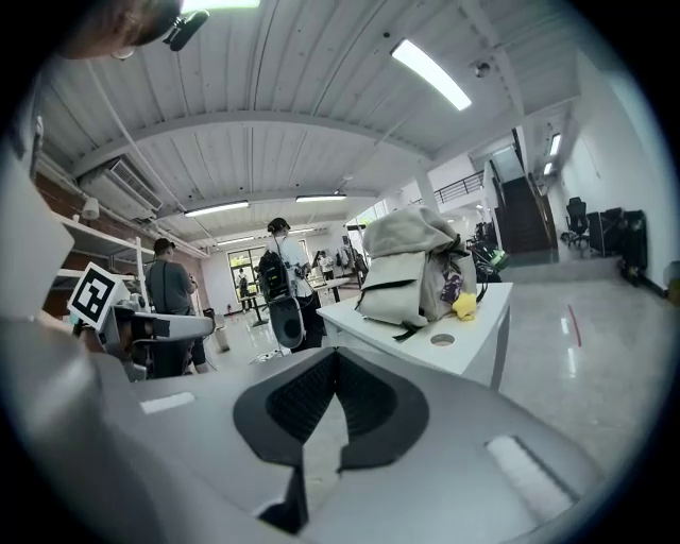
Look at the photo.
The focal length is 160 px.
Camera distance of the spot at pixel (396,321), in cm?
42.7 centimeters
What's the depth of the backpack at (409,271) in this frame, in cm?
41.2 centimeters
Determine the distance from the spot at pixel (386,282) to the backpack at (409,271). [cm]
8.5 centimeters
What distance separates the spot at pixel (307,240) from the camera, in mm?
4406 millimeters
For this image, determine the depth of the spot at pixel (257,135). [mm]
1590 millimeters
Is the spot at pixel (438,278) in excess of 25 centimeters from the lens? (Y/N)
Y
